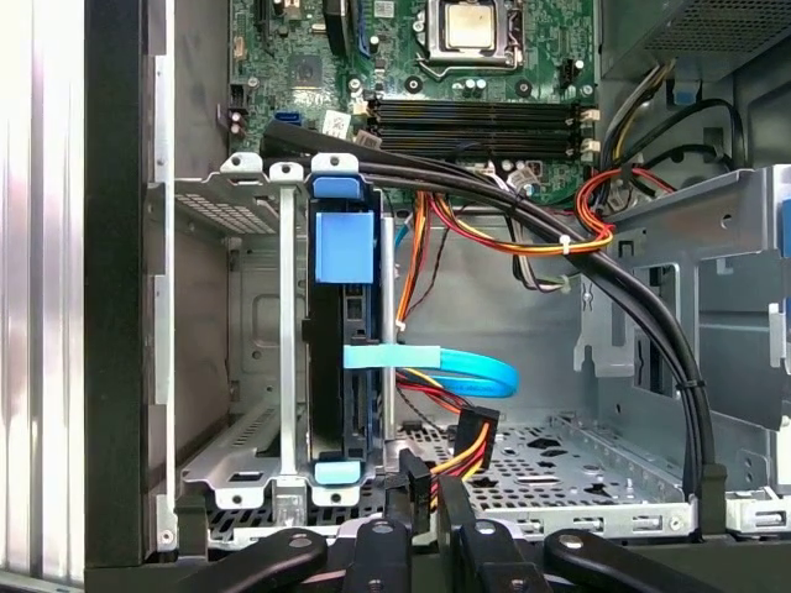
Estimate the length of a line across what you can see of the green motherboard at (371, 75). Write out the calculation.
Actual size ~ 24.5 cm
Edges: (231, 75), (593, 75)
Size in the image = 593 - 231 = 362 px
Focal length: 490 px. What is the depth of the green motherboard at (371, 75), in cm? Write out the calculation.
Depth = focal length * actual size / size in the image = 490 * 24.5 / 362 = 33.2 cm
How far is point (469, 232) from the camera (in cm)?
25.4
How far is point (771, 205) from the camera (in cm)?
18.8
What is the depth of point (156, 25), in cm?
16.6
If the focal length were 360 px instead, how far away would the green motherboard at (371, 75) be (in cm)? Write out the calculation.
Depth = focal length * actual size / size in the image = 360 * 24.5 / 362 = 24.4 cm
